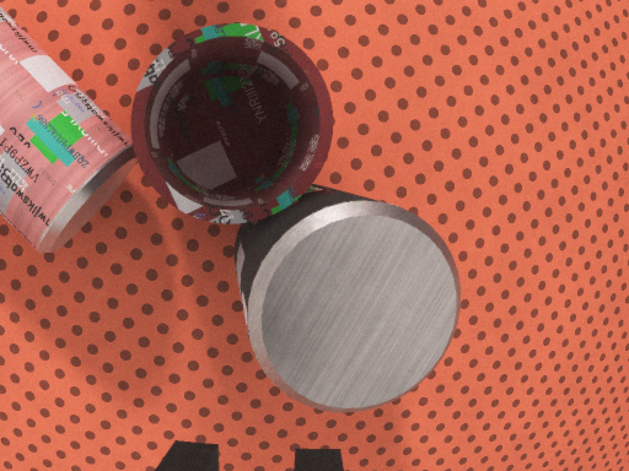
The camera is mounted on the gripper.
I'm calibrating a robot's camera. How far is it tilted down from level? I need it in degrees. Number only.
75
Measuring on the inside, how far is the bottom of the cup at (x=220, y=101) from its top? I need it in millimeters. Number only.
77
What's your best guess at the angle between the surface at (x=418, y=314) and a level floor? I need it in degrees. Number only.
0
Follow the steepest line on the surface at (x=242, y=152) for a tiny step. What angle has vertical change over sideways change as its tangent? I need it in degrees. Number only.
0
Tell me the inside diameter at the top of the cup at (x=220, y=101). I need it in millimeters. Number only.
62
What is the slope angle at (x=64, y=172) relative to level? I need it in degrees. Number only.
15
